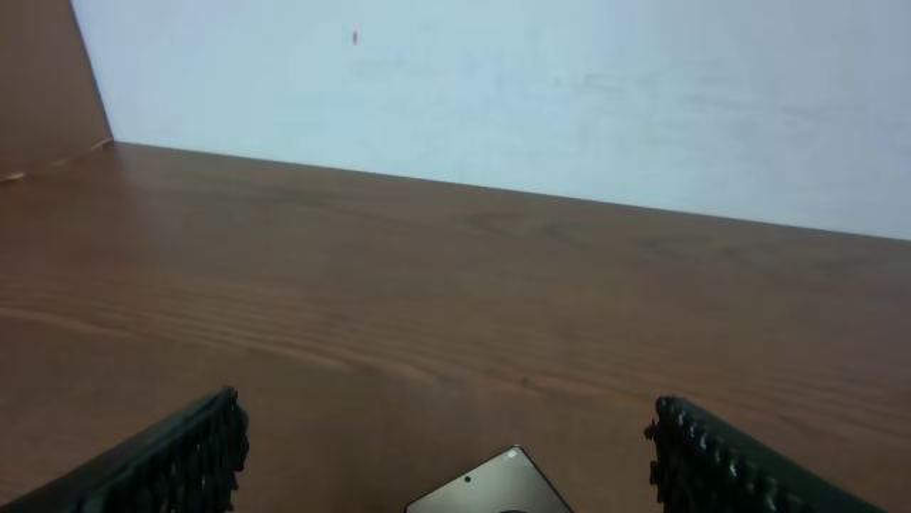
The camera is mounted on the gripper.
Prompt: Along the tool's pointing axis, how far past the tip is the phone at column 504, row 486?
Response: 9.7 cm.

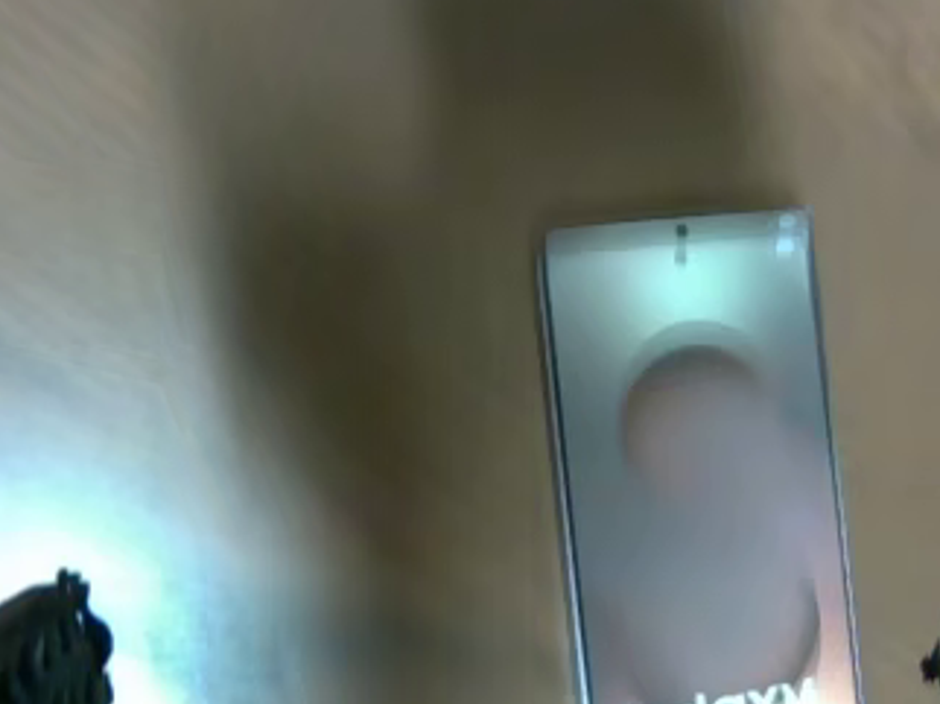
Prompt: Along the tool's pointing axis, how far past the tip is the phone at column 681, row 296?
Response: 15.0 cm.

